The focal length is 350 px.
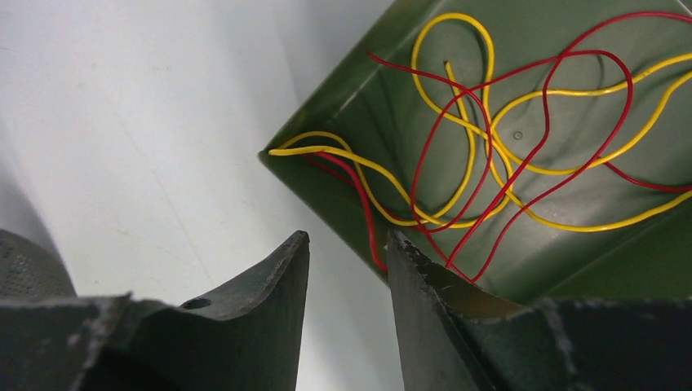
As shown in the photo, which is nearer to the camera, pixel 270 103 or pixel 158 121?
pixel 270 103

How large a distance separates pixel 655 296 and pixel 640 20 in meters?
0.135

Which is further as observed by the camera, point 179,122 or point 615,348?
point 179,122

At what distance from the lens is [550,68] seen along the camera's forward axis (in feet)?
0.621

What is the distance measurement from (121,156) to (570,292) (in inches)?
13.51

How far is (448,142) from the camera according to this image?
0.214 metres

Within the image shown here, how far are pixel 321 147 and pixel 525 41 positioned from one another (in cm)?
12.7

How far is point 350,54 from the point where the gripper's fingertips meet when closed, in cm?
8.8

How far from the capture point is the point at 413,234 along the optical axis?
235 mm

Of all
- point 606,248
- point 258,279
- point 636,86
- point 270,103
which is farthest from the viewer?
point 270,103

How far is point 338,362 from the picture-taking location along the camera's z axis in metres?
0.285

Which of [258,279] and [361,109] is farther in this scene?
[361,109]

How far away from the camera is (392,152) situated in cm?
22.6

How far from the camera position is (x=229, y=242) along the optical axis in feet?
0.931

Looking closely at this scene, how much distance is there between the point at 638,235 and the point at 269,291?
0.211m

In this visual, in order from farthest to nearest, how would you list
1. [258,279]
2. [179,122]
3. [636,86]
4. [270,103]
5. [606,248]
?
[179,122], [270,103], [606,248], [636,86], [258,279]

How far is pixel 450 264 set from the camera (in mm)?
225

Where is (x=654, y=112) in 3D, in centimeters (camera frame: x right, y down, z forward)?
(15.1, -4.2, 17.2)

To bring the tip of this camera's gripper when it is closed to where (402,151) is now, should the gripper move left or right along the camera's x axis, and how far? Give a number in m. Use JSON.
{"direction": "right", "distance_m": 0.035}

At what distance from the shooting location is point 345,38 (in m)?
0.218

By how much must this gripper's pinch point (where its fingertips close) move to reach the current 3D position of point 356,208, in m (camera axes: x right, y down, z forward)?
(0.005, -0.010, 0.067)

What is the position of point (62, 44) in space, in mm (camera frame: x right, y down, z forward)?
(-230, -122, 278)

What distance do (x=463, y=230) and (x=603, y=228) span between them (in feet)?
0.243

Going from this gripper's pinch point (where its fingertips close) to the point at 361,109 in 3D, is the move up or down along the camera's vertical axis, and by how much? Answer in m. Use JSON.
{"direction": "up", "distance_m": 0.073}

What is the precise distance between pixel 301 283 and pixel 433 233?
0.133 meters

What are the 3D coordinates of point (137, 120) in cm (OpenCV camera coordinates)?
(-16.8, -6.1, 27.7)

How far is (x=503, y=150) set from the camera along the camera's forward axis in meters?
0.203
